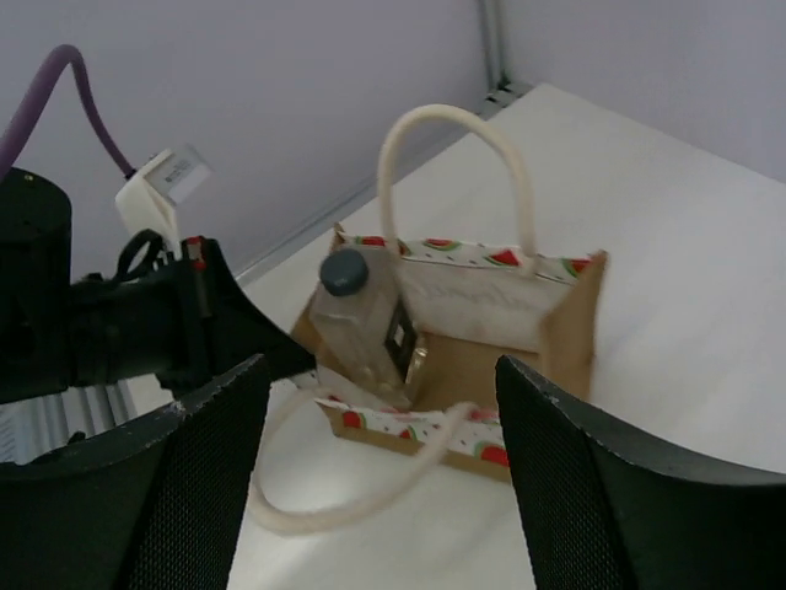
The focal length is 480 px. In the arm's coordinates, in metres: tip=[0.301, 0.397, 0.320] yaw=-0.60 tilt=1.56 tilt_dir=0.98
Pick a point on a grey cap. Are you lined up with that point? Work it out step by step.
Grey cap: pixel (345, 269)
Where the gripper would land if lowered vertically: (478, 561)
Error right in the image: about -0.060 m
Error up in the image: about 0.159 m
Image right, in the arm's axes = (cos(yaw), sin(yaw)) = (cos(-0.60), sin(-0.60)) = (0.825, -0.565)
Image up, in the arm's axes = (-sin(yaw), cos(yaw)) = (0.565, 0.825)
Move = error right * image right + error up * image up = -0.060 * (0.825, -0.565) + 0.159 * (0.565, 0.825) = (0.040, 0.165) m
Target = tip + move = (0.301, 0.397) + (0.040, 0.165) = (0.341, 0.562) m
Distance to move = sqrt(0.040^2 + 0.165^2) = 0.170 m
Lined up (within 0.02 m)? 0.170 >= 0.02, so no
